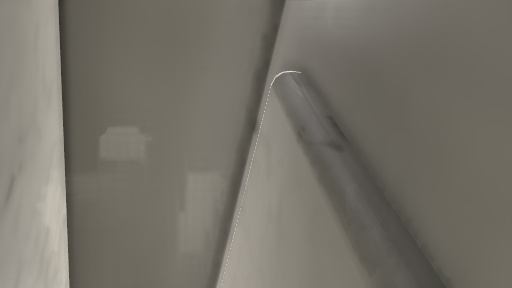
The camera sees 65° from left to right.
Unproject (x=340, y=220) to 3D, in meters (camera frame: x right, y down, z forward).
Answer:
(0.026, 0.023, 0.123)

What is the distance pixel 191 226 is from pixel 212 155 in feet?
0.244

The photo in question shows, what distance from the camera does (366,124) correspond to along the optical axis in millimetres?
141

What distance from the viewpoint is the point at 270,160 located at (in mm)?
196

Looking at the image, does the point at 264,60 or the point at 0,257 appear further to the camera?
the point at 264,60

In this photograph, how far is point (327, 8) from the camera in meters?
0.183

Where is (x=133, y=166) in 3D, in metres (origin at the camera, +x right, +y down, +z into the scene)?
(-0.091, 0.017, 0.302)

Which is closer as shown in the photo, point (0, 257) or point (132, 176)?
point (0, 257)

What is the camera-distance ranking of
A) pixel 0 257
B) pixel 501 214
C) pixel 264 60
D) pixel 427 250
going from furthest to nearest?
pixel 264 60, pixel 0 257, pixel 427 250, pixel 501 214

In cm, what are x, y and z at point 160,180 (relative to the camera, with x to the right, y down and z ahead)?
(-7.4, 2.8, 31.3)

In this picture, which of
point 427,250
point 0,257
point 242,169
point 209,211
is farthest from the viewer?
point 209,211

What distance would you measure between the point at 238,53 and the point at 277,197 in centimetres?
12.2

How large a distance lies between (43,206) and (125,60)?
102mm

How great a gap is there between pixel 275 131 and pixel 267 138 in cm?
1.3

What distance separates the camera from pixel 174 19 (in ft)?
0.817

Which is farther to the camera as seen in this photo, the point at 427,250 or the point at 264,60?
the point at 264,60

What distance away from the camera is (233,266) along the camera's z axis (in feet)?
0.832

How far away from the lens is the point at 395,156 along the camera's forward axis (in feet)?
0.403

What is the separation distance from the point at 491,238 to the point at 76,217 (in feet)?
0.995

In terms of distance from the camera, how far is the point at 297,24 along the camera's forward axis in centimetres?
22.1

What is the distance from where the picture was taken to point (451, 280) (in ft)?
0.317

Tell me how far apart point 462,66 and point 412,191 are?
36 millimetres

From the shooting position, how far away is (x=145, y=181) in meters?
0.311
